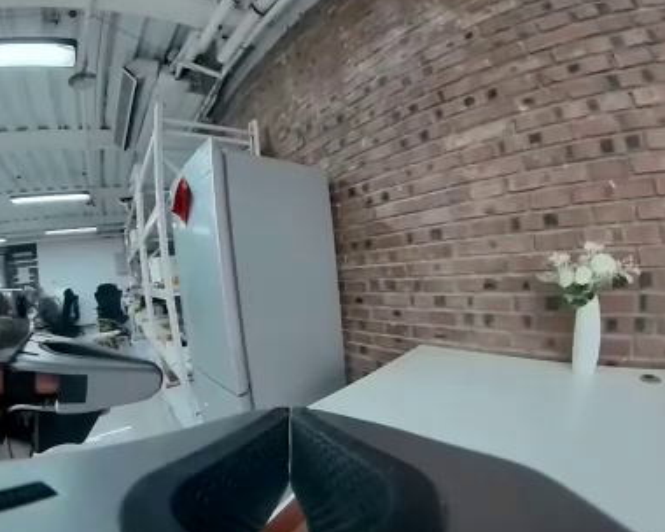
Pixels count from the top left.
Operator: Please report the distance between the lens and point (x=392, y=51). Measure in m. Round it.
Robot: 0.97 meters
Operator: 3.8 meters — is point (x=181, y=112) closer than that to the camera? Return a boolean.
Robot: true
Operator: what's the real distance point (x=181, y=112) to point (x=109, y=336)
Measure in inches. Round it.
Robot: 123 inches
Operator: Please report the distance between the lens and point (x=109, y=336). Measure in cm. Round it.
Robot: 288 centimeters
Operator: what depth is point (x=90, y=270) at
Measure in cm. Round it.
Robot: 370 centimeters
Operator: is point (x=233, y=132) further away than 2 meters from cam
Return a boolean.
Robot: false
